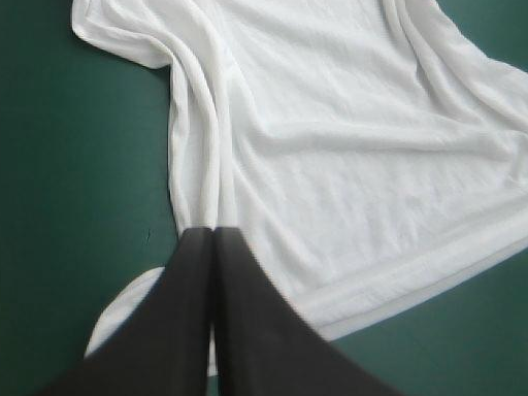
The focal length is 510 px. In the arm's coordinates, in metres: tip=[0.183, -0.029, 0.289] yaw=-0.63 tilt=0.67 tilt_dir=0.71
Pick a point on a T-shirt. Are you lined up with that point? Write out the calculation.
T-shirt: pixel (329, 113)
Going straight down, the gripper lands at: (154, 276)
Gap right in the picture ≈ 0.131 m
Gap up in the picture ≈ 0.115 m
Picture right, in the arm's axes = (cos(yaw), sin(yaw)) = (cos(-0.63), sin(-0.63)) = (0.808, -0.589)
Picture up, in the arm's axes = (-sin(yaw), cos(yaw)) = (0.589, 0.808)
Move = gap right × picture right + gap up × picture up = 0.131 × (0.808, -0.589) + 0.115 × (0.589, 0.808) = (0.174, 0.016) m
Goal = tip + move = (0.183, -0.029) + (0.174, 0.016) = (0.357, -0.013) m
Distance to move = √(0.174² + 0.016²) = 0.175 m
Lined up (within 0.02 m)? 0.175 ≥ 0.02, so no
